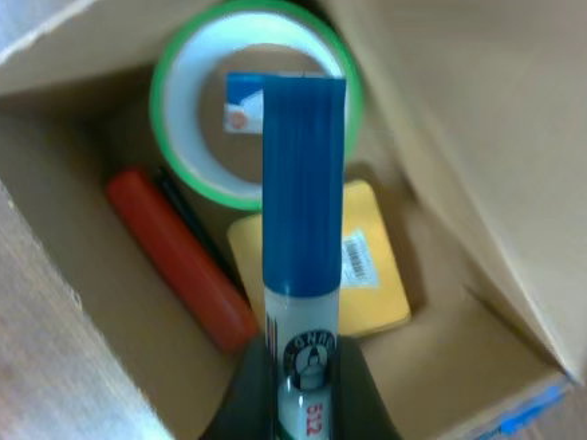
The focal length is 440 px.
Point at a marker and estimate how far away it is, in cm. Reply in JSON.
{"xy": [303, 99], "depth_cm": 7.1}
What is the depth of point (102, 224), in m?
0.188
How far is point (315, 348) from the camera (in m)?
0.080
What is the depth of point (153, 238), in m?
0.207
